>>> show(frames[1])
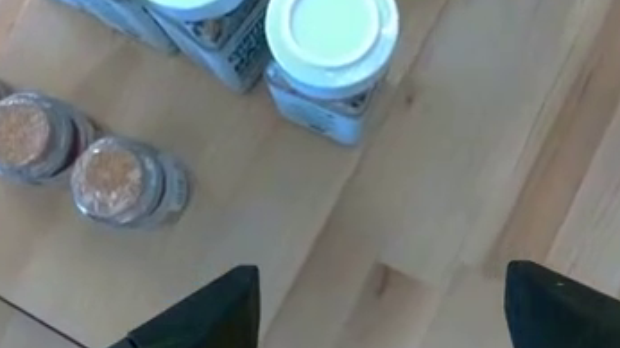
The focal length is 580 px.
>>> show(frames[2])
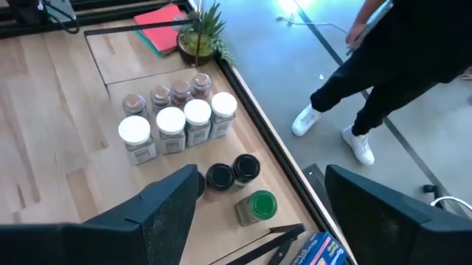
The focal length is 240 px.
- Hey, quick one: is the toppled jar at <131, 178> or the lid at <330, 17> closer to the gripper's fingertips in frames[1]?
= lid
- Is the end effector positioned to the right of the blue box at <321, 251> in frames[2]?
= nope
